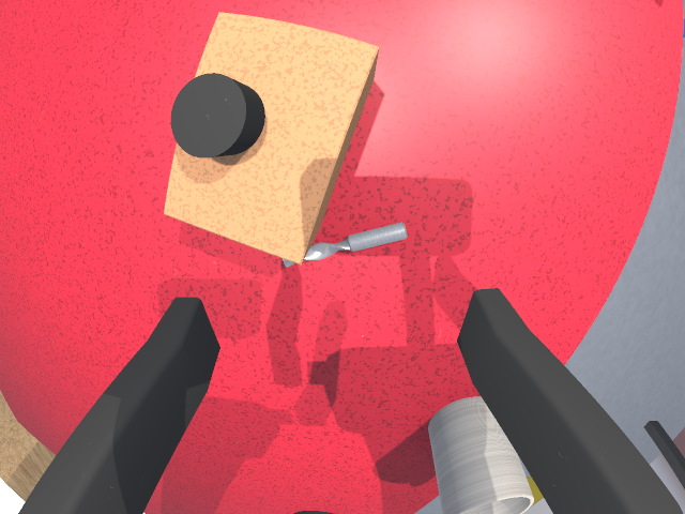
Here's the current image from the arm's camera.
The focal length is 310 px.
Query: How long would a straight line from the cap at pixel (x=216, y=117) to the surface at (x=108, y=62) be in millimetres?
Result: approx 184 millimetres
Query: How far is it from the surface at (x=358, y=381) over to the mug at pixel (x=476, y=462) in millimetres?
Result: The distance is about 115 millimetres.
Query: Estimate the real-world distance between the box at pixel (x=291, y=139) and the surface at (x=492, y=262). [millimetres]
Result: roughly 155 millimetres
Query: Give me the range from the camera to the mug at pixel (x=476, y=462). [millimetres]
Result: Close to 175 millimetres.
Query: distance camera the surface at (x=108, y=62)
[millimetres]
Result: Looks like 156 millimetres.
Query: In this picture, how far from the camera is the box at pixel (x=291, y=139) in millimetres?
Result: Roughly 115 millimetres.
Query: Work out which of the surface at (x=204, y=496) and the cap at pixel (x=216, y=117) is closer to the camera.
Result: The cap at pixel (x=216, y=117) is nearer.
